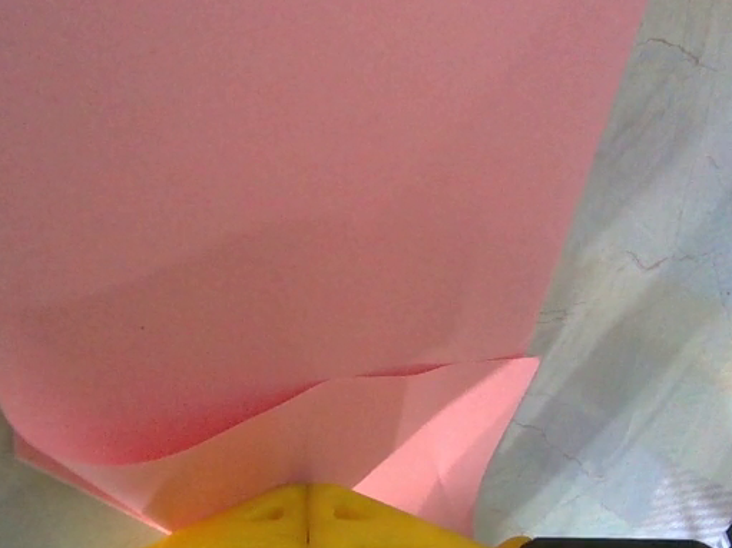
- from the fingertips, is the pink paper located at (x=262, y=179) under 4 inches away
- yep
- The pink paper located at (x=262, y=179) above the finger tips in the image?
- yep
